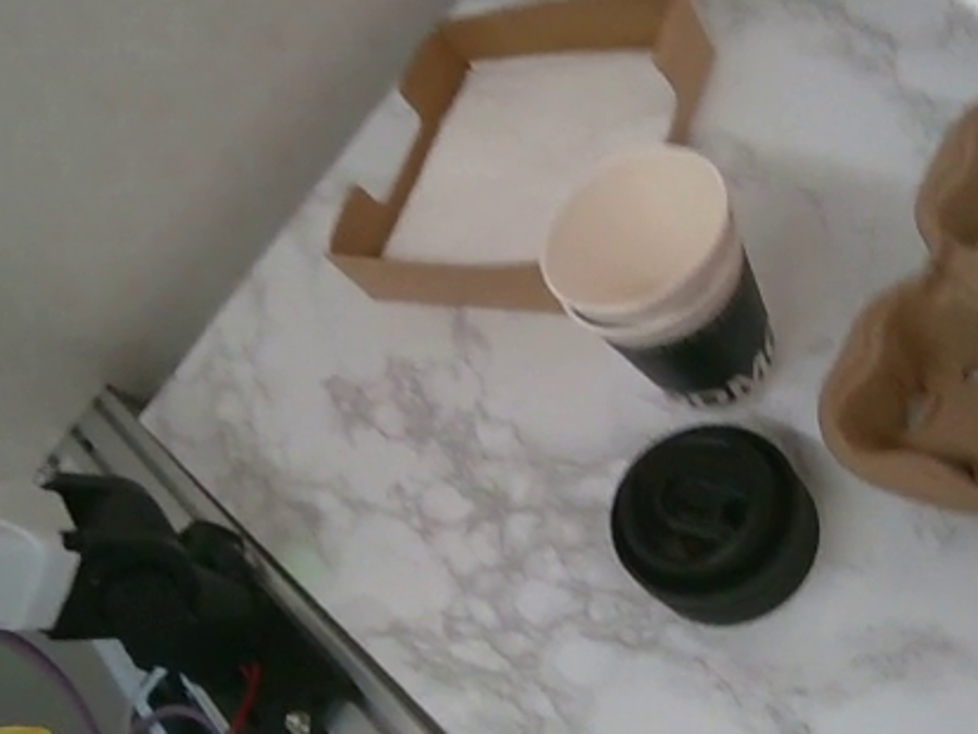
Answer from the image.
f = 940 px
required jaw opening for the black lid at pixel (716, 519) (m)	0.091
camera depth of the brown pulp cup carrier at pixel (969, 382) (m)	0.425
